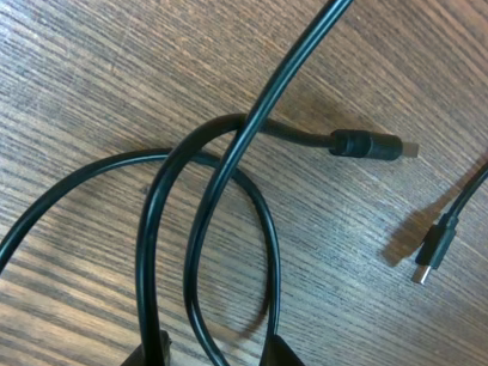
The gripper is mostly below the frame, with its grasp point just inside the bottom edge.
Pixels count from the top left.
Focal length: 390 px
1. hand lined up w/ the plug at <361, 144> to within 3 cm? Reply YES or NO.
NO.
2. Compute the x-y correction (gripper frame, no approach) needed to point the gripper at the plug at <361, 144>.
Right 4.5 cm; up 3.9 cm.
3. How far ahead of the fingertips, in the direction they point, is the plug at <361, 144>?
Around 4.7 cm.
